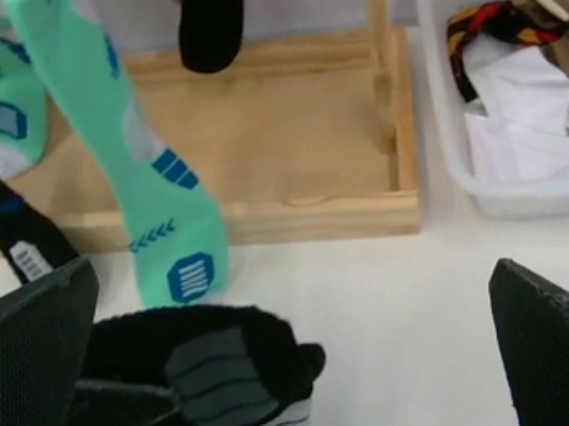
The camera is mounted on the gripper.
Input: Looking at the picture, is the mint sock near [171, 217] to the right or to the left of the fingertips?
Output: left
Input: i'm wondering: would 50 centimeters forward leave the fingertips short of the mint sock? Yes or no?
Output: no
